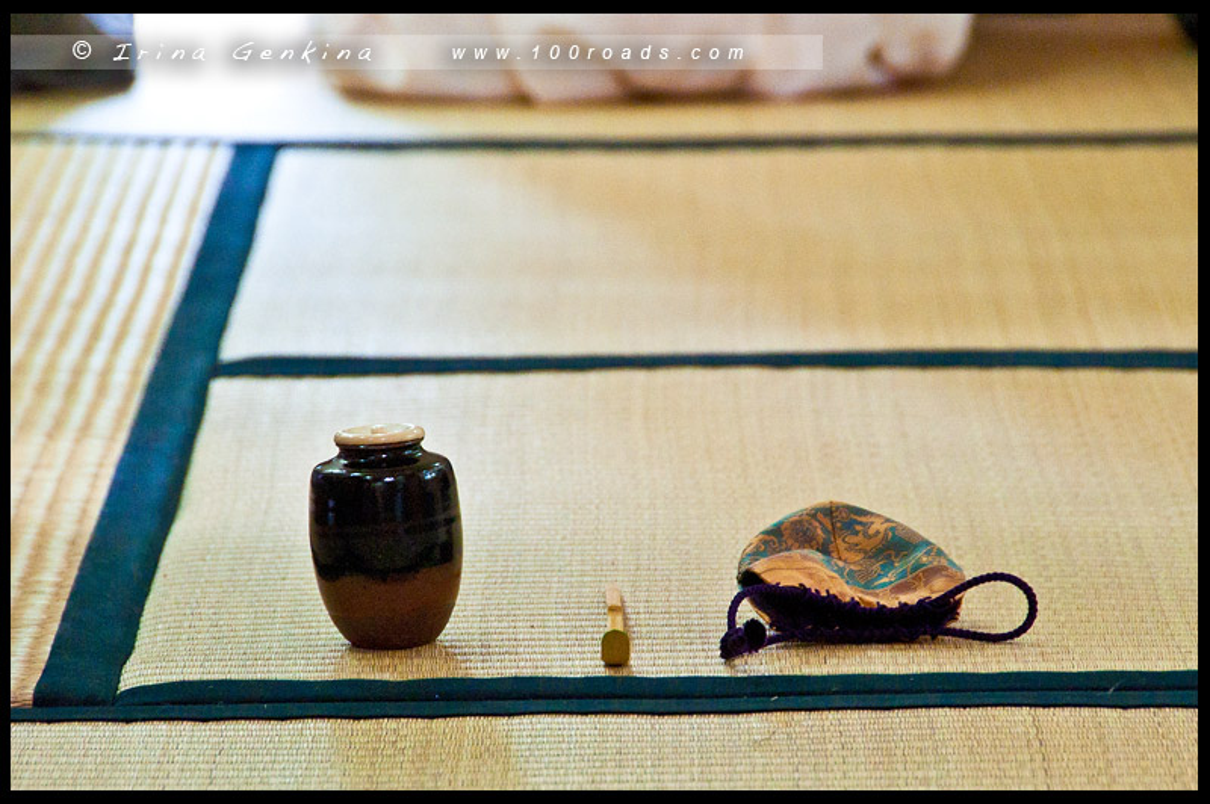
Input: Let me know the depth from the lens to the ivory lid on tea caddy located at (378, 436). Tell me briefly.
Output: Its depth is about 0.668 metres.
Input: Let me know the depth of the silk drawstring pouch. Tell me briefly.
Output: Its depth is about 0.726 metres.
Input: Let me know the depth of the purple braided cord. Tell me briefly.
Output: Its depth is about 0.716 metres.
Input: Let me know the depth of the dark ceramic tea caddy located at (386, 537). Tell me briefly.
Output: Its depth is about 0.670 metres.
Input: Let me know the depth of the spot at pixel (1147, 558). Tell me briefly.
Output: Its depth is about 0.795 metres.
